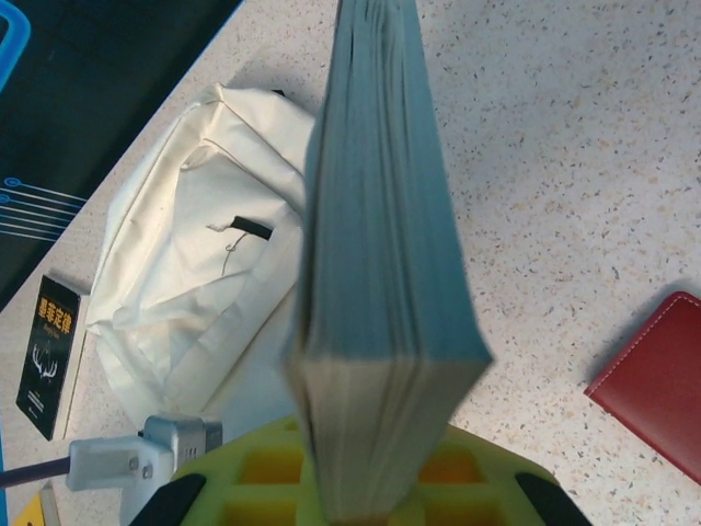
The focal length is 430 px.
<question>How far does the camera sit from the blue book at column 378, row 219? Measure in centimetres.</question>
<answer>Its depth is about 5.4 cm.</answer>
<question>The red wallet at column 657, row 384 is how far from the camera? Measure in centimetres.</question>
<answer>It's about 22.4 cm away.</answer>
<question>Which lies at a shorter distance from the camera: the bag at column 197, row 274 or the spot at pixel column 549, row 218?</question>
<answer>the spot at pixel column 549, row 218</answer>
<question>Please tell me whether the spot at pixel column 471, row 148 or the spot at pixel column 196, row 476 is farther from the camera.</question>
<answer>The spot at pixel column 471, row 148, I'd say.</answer>
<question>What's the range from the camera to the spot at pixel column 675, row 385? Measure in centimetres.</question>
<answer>About 22.0 cm from the camera.</answer>
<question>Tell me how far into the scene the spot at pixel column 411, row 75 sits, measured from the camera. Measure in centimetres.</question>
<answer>Roughly 6.1 cm.</answer>
